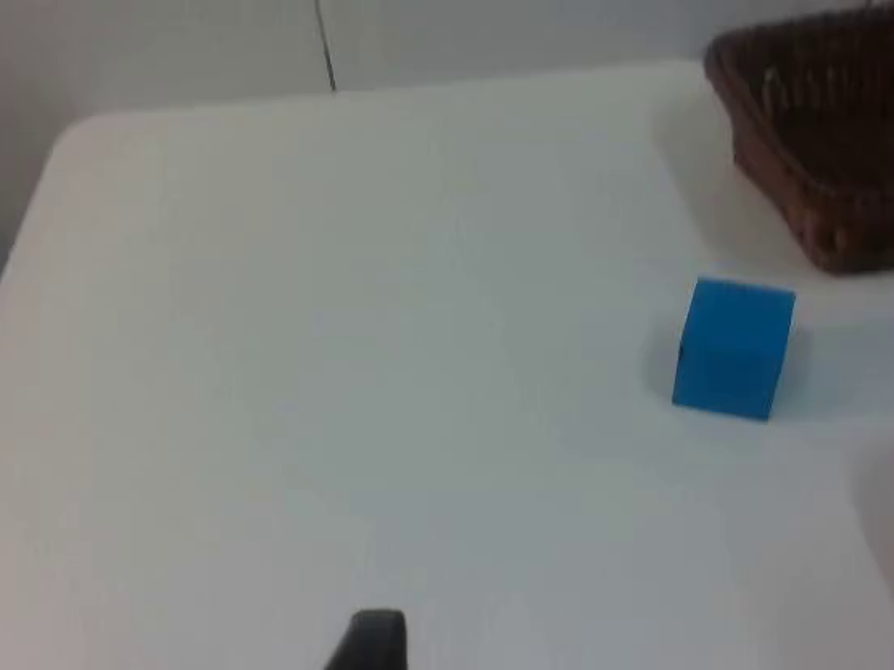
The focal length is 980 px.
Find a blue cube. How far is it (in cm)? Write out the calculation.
Location: (740, 322)
Opposite edges: (721, 411), (744, 284)
Span in the image = √((744 − 721)² + (411 − 284)²) = 129 px
Actual span ≈ 6.7 cm
Depth = focal length × actual span / span in the image = 980 × 6.7 / 129 = 50.9 cm
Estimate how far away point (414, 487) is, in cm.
51.1
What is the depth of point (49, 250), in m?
0.675
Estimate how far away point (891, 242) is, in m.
0.551
